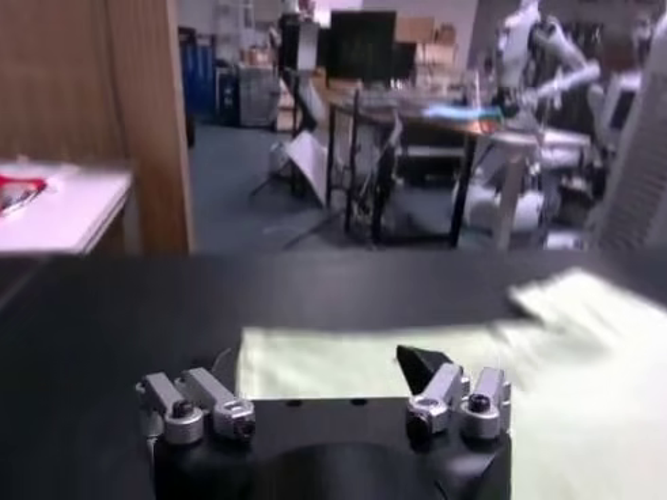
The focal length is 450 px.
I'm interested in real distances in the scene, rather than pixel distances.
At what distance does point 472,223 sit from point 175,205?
2356 millimetres

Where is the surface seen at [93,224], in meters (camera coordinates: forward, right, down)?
(0.722, -0.407, -0.042)

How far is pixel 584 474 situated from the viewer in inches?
12.93

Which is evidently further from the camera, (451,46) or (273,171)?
(451,46)

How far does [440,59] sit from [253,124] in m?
3.08

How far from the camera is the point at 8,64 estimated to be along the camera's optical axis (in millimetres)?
1111

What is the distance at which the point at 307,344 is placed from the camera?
0.45 m

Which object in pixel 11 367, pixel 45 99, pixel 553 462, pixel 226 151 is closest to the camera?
pixel 553 462

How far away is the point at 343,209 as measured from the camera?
3.09 m

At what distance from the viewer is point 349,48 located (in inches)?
84.37

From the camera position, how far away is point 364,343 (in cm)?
45.5

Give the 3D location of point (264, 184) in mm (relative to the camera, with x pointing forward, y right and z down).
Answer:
(3606, -570, -535)

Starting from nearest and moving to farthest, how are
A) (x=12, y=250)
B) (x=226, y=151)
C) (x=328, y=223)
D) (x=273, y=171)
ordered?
(x=12, y=250) < (x=328, y=223) < (x=273, y=171) < (x=226, y=151)

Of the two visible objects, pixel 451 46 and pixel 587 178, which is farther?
pixel 451 46

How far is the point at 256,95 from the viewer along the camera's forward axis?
6060 mm

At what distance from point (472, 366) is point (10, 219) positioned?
72.8 centimetres

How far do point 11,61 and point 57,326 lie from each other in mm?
1052

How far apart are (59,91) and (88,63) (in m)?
0.12

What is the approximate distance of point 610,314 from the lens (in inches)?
21.33

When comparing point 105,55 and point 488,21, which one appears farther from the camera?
point 488,21

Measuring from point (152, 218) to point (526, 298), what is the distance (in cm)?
93.9

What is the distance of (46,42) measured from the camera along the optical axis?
112.7cm

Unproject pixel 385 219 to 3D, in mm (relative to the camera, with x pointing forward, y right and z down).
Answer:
(3153, 351, -213)
